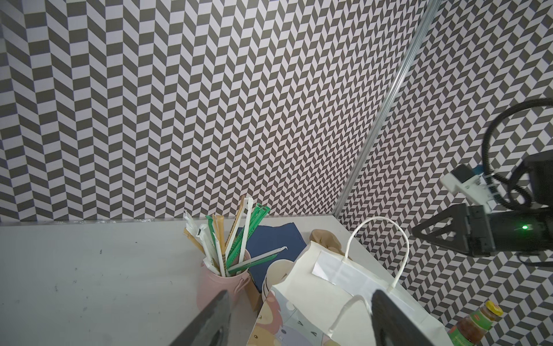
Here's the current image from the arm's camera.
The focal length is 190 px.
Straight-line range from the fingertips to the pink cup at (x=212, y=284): 346 millimetres.
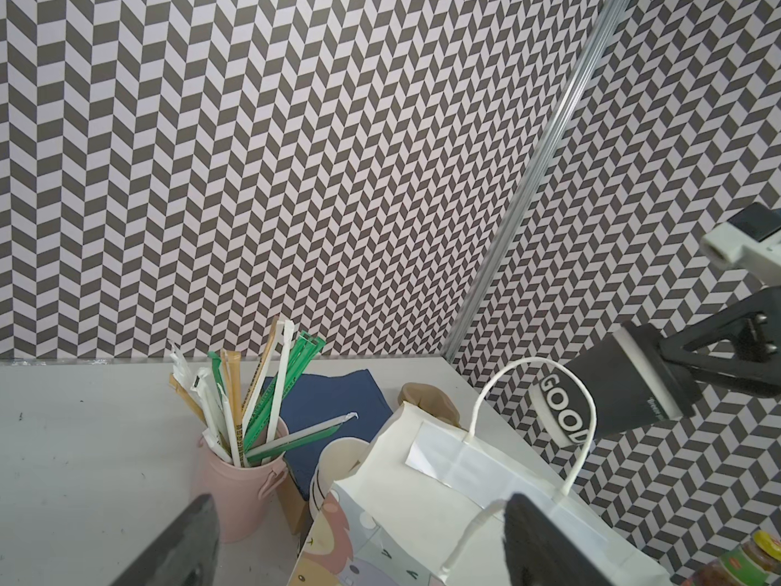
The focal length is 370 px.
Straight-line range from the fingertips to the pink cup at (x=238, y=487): 347 millimetres.
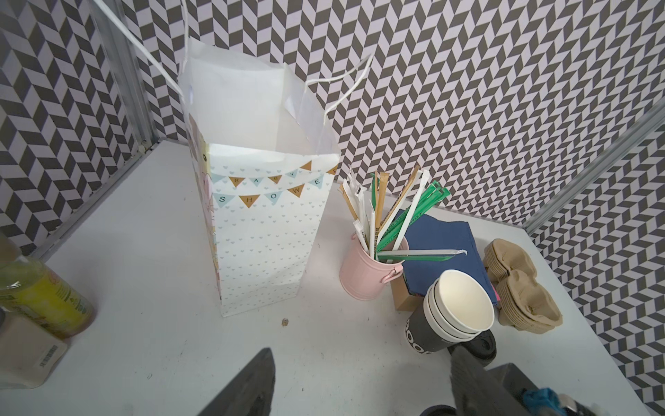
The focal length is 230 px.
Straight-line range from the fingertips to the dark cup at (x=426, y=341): 317 millimetres.
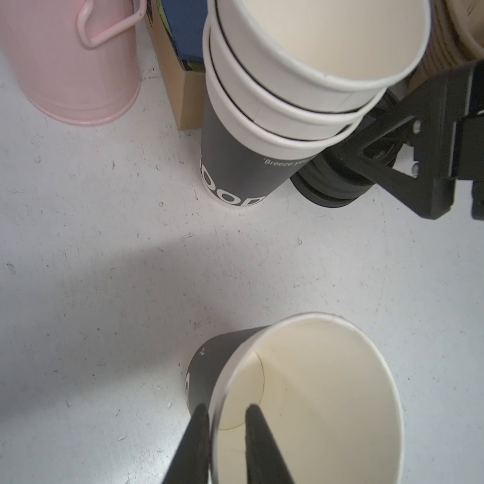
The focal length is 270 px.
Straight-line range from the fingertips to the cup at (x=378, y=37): 153 millimetres.
